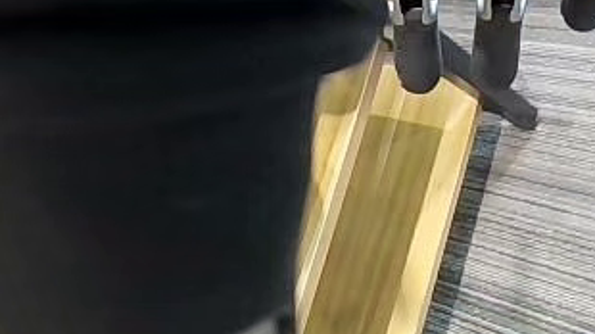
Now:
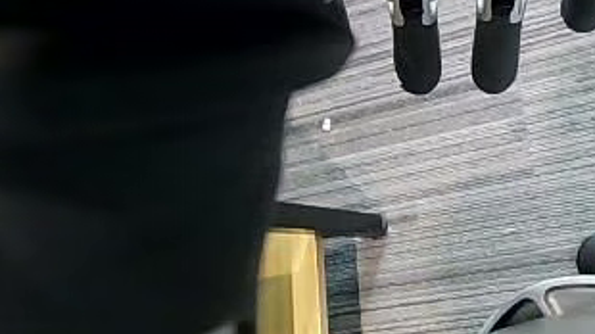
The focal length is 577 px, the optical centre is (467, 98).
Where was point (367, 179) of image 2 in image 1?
[534, 71]
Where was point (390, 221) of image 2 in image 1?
[542, 119]
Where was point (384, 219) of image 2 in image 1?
[538, 115]
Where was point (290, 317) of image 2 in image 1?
[429, 168]
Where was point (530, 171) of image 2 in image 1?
out of view
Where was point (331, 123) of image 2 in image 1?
hidden
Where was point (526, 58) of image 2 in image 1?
out of view
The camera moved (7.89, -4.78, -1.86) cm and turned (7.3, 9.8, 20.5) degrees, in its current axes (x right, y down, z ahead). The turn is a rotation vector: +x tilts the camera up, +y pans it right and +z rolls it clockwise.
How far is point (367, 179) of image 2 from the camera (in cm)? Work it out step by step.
Match in image 1: (534, 71)
Lens distortion: small
With the camera's turn undone = (534, 71) rotated by (-7.3, -9.8, -20.5) degrees = (436, 139)
Shift in x = 436 - 367 = 69 px
Pixels from centre = 436 - 467 = -31 px
Depth = (focal length · move right - pixels from centre · move ahead) / shift = (577 · 7.89 - (-31) · (-1.86)) / 69 = (4552.53 - 57.66) / 69 = 4494.87 / 69 = 65.1 cm
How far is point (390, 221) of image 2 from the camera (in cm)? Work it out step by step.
Match in image 1: (542, 119)
Lens distortion: small
With the camera's turn undone = (542, 119) rotated by (-7.3, -9.8, -20.5) degrees = (461, 181)
Shift in x = 461 - 390 = 71 px
Pixels from centre = 461 - 467 = -6 px
Depth = (focal length · move right - pixels from centre · move ahead) / shift = (577 · 7.89 - (-6) · (-1.86)) / 71 = (4552.53 - 11.16) / 71 = 4541.37 / 71 = 64.0 cm
